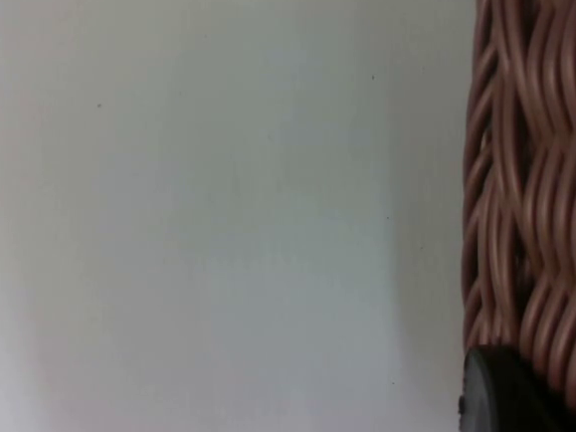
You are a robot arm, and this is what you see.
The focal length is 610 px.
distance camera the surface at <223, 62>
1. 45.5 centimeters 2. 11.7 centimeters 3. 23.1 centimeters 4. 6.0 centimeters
3

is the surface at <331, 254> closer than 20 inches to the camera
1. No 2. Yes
2

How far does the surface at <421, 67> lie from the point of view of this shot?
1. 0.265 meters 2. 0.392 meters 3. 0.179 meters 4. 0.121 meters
1

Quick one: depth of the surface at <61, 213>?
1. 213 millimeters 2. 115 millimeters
1

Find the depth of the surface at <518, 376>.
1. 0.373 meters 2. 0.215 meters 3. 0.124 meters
3

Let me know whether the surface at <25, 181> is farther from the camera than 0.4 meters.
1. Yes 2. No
2

